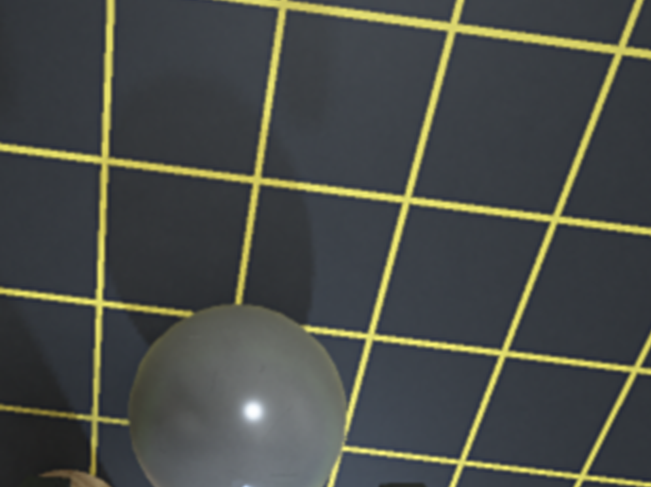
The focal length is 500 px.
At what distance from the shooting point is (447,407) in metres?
0.20

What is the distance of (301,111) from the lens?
16.4 cm

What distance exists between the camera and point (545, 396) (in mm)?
206

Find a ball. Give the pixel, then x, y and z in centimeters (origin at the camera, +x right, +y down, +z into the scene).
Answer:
(237, 415), at (-2.2, 4.2, 11.7)

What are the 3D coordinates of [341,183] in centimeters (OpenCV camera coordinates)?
(0.3, -1.8, 17.2)

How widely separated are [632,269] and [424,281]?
0.227ft

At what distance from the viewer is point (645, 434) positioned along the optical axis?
0.716 ft

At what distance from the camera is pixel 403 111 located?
170 mm

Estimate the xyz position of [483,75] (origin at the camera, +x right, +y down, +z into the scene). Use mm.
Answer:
(43, -48, 173)

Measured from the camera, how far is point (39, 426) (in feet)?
0.56

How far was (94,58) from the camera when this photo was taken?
0.15 meters

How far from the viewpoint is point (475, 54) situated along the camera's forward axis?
171mm
